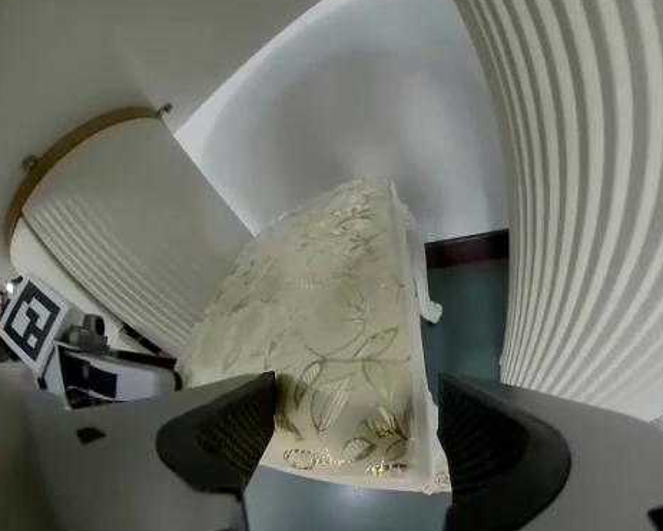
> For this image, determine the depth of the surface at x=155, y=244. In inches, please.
12.9 in.
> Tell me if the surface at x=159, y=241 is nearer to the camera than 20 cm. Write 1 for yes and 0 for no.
0
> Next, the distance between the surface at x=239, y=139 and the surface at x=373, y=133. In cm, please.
33.6 cm.
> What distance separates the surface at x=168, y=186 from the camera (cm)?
33.9 cm.
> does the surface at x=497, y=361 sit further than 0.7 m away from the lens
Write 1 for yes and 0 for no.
0
